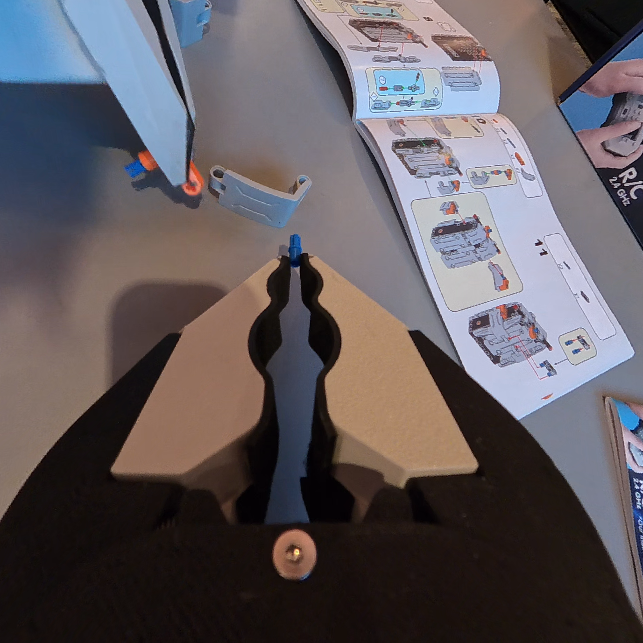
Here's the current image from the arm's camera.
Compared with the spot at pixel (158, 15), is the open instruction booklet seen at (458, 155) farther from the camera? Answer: Yes
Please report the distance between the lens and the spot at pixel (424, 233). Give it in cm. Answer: 20.7
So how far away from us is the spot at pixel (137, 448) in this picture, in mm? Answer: 68
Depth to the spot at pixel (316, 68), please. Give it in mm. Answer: 222
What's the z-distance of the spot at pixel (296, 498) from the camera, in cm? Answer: 15.1
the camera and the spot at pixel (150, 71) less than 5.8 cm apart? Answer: No
